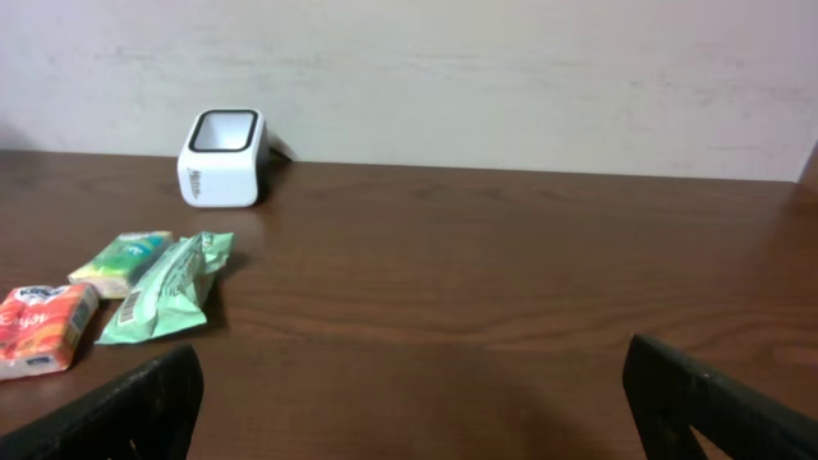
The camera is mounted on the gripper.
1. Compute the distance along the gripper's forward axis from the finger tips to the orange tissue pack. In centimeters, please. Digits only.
17.0
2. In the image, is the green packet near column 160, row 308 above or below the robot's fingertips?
Above.
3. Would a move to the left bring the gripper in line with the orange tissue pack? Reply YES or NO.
YES.
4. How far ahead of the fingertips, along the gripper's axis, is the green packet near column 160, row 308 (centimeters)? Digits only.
17.4
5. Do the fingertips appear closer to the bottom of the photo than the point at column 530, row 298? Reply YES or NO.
YES.
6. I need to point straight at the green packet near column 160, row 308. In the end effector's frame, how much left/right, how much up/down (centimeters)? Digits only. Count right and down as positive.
-17.8, 10.5
